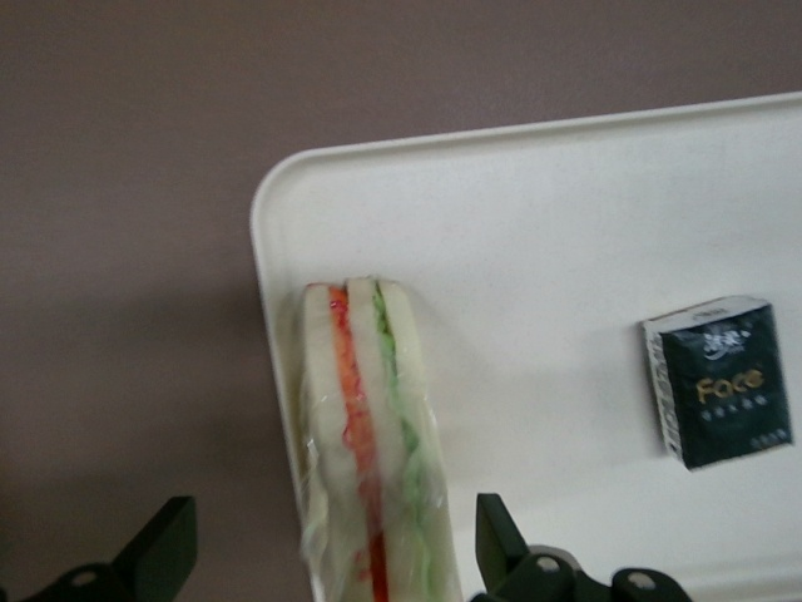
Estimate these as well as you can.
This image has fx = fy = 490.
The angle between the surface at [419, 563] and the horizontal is 24 deg.
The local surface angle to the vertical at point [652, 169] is 90 deg.
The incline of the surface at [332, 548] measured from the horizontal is 35 deg.
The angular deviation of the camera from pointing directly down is 8 deg.
